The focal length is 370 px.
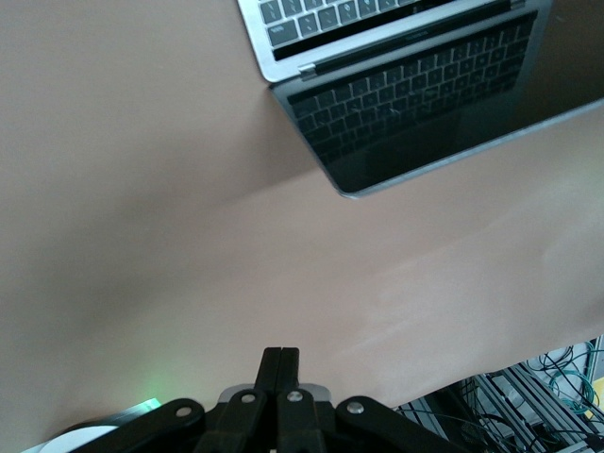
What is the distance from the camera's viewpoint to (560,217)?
20.07 inches

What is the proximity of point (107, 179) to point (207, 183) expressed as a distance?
3.68 inches

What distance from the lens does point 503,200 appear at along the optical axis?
473mm

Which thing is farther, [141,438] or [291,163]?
[291,163]

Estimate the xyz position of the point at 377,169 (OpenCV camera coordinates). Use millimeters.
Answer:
(38, -33, 195)

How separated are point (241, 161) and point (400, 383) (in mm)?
457

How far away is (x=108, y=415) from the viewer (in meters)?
0.488

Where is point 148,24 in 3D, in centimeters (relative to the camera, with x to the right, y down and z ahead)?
(-12.9, -17.1, 30.0)

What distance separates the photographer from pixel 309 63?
1.103 feet

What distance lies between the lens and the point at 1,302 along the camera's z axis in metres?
0.381

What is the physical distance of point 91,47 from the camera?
0.980 ft

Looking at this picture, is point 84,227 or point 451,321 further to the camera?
point 451,321

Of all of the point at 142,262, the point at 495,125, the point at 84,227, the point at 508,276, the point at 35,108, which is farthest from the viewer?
the point at 508,276

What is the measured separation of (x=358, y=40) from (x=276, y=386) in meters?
0.317

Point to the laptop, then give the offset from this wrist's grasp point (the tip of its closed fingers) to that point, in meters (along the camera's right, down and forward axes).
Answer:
(405, 85), offset (0.087, -0.173, 0.113)

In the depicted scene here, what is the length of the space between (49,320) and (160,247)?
0.153 m

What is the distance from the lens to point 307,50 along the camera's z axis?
1.084 feet

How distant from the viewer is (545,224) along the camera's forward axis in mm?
510
